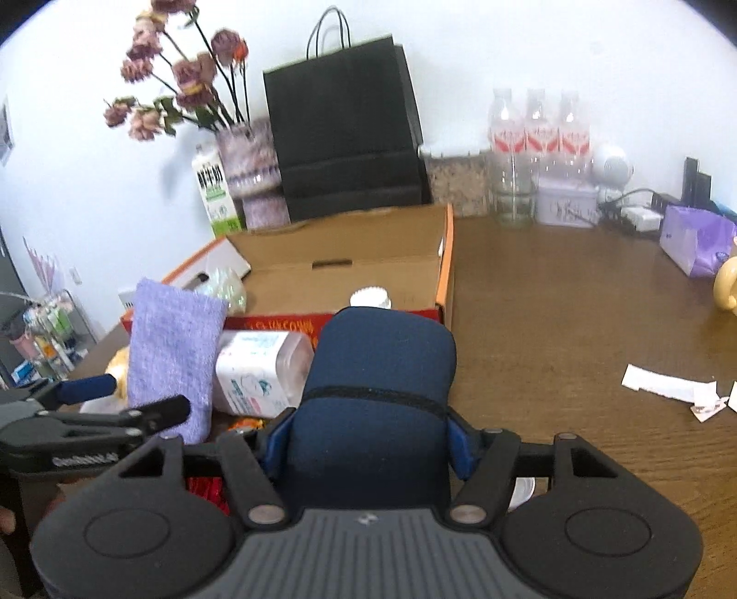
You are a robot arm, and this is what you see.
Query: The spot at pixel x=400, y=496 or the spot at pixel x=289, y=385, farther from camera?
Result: Looking at the spot at pixel x=400, y=496 and the spot at pixel x=289, y=385, the one further back is the spot at pixel x=289, y=385.
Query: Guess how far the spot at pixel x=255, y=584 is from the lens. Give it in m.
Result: Judging by eye, the spot at pixel x=255, y=584 is 0.037 m from the camera.
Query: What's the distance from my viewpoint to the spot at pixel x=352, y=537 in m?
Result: Measured from the camera, the spot at pixel x=352, y=537 is 0.050 m away.
